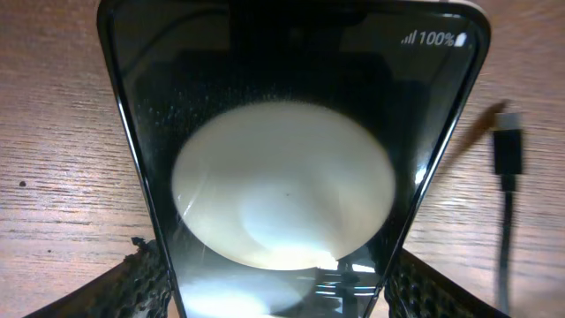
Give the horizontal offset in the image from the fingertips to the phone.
6 mm to the right, more or less.

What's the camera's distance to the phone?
The camera is 62 mm from the phone.

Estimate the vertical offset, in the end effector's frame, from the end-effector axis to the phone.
Estimate: 58 mm up.

